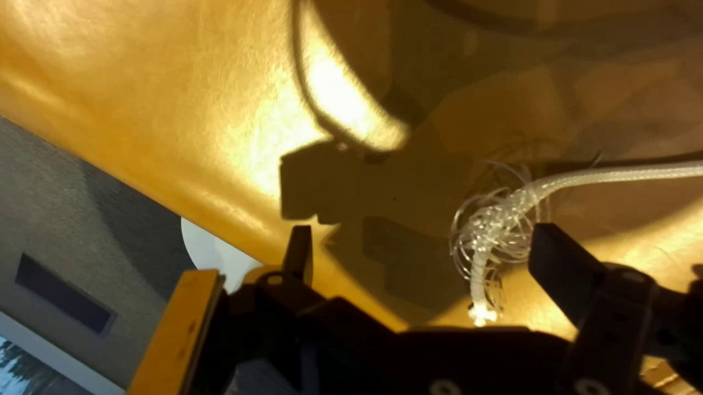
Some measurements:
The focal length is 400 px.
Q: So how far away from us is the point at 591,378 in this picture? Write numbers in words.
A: Three inches.
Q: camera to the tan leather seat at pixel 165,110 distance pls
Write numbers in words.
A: Eight inches.
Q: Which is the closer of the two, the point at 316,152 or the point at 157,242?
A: The point at 316,152.
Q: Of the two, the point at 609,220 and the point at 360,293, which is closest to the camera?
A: The point at 609,220.
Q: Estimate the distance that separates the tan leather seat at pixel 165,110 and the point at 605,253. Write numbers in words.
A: Eight inches.
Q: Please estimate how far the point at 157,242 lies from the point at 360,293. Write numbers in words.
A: Fifty-one inches.
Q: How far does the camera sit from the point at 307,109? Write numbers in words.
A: Seven inches.
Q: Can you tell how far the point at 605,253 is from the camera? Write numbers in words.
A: Seven inches.
